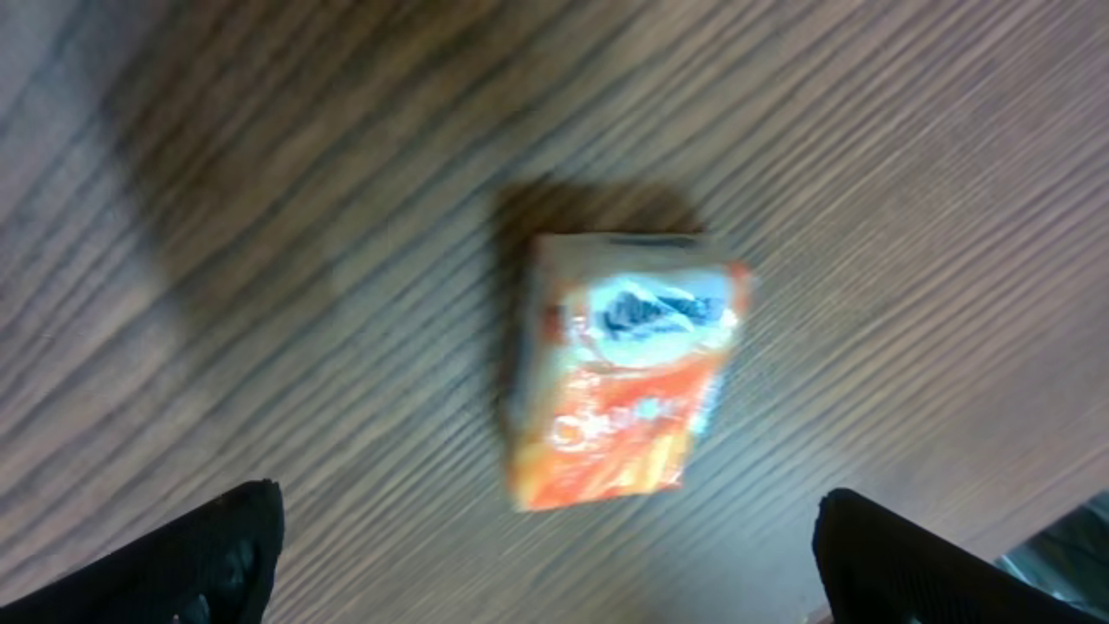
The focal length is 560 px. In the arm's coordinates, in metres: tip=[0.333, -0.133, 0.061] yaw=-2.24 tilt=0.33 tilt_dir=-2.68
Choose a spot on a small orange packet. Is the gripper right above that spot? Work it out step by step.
Small orange packet: pixel (636, 297)
Spot straight below the gripper: (475, 314)
Offset right in the image ≈ 0.032 m
Offset up in the image ≈ 0.015 m
Image right, in the arm's axes = (cos(yaw), sin(yaw)) = (cos(-2.24), sin(-2.24)) = (-0.620, -0.784)
Image up, in the arm's axes = (-sin(yaw), cos(yaw)) = (0.784, -0.620)
Move = offset right · image right + offset up · image up = 0.032 · (-0.620, -0.784) + 0.015 · (0.784, -0.620) = (-0.008, -0.034) m
New position = tip + move = (0.333, -0.133) + (-0.008, -0.034) = (0.325, -0.167) m
Length of the move = √((-0.008)² + (-0.034)²) = 0.035 m
Lined up (within 0.02 m)? 0.035 ≥ 0.02, so no
